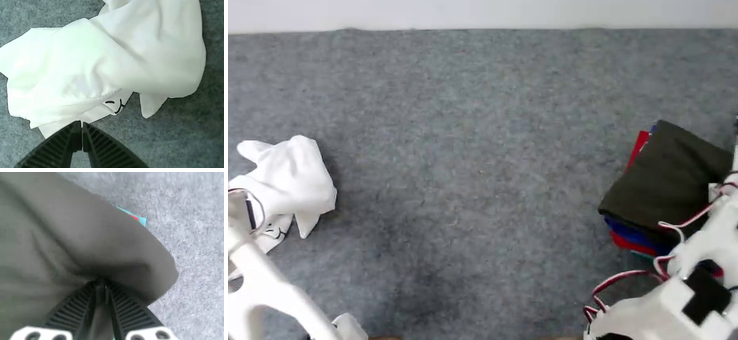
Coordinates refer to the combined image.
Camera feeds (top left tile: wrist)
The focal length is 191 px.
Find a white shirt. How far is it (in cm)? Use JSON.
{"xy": [97, 63], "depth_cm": 17.5}
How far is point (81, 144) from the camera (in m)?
0.126
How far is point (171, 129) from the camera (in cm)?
21.0
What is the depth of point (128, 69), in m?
0.171
